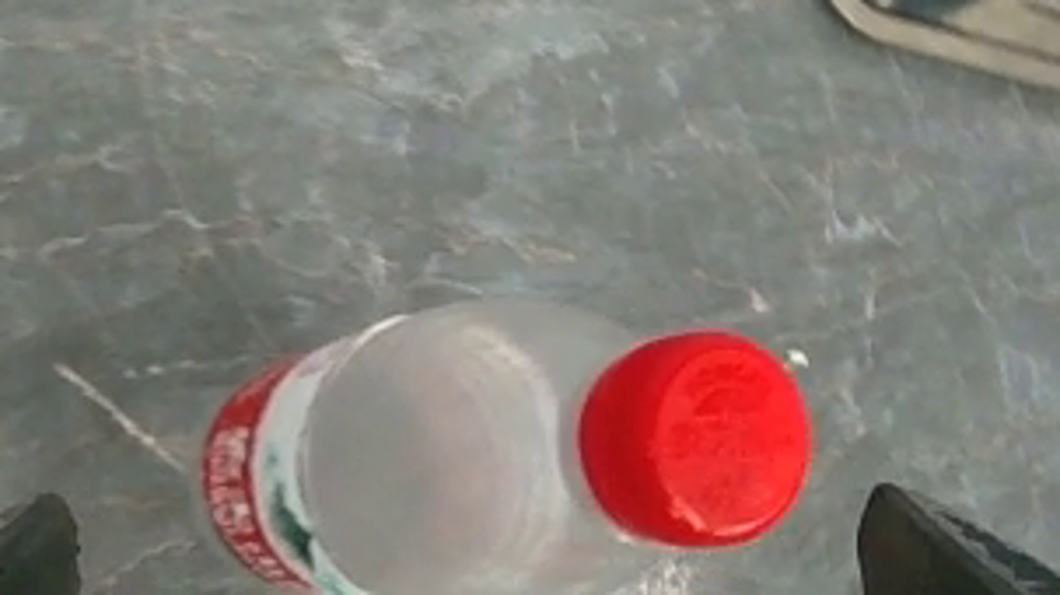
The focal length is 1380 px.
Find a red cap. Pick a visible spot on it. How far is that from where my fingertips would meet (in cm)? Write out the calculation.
Where the fingertips would meet: pixel (467, 525), depth: about 14.9 cm
Red cap: pixel (697, 421), depth: about 19.6 cm
Forward = object depth - fingertip depth = 19.6 - 14.9 = 4.7 cm
Right of the fingertips: about 3.2 cm
Down from the fingertips: about -0.9 cm
Straight-line distance = sqrt(forward^2 + right^2 + down^2) = sqrt(4.7^2 + 3.2^2 + (-0.9)^2) = 5.8 cm
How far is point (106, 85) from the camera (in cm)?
39.6
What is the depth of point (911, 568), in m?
0.132
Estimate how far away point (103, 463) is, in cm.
38.2
